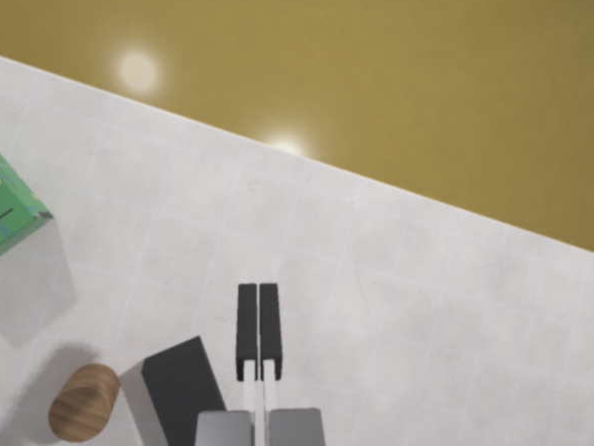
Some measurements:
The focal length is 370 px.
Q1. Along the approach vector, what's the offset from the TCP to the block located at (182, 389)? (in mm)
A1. Approximately 18 millimeters.

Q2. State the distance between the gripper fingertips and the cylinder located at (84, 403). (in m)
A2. Looks like 0.130 meters.

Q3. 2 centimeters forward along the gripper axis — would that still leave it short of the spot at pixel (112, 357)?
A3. yes

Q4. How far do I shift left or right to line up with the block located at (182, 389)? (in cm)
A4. My estimate is 4.6 centimeters left.

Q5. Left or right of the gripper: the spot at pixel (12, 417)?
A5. Left.

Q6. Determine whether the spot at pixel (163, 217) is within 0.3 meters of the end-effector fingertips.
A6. yes

